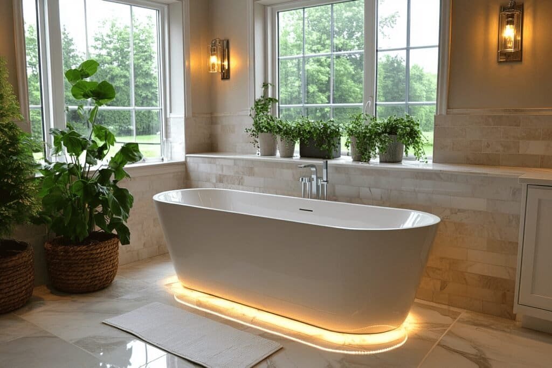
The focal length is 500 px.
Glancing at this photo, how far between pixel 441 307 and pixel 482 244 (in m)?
0.51

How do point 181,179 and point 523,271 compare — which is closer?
point 523,271

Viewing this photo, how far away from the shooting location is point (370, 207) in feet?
11.2

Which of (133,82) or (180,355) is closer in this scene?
(180,355)

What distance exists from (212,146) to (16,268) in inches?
93.3

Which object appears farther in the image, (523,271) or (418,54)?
(418,54)

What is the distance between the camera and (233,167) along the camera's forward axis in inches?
177

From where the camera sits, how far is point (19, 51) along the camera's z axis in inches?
141

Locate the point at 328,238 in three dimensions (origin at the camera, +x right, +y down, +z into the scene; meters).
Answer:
(0.29, 0.31, 2.79)

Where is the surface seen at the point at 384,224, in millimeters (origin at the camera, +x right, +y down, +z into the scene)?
(726, 274, 3340)

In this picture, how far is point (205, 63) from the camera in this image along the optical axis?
505 cm

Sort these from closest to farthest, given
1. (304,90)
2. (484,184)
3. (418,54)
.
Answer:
(484,184), (418,54), (304,90)

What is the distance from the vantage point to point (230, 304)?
11.2 feet

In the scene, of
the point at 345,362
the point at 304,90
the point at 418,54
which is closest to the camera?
the point at 345,362

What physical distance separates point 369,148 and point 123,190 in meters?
1.86

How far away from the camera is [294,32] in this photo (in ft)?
15.2

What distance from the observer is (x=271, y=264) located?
10.1 feet

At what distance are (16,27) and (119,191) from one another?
1.37 m

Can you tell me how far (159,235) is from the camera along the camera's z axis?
4.64m

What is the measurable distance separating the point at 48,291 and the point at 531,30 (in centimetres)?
382

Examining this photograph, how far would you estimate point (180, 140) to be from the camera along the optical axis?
4.90 meters

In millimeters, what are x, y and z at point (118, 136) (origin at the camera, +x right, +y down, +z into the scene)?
(-1423, -430, 4527)

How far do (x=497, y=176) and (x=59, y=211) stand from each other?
3.00 m
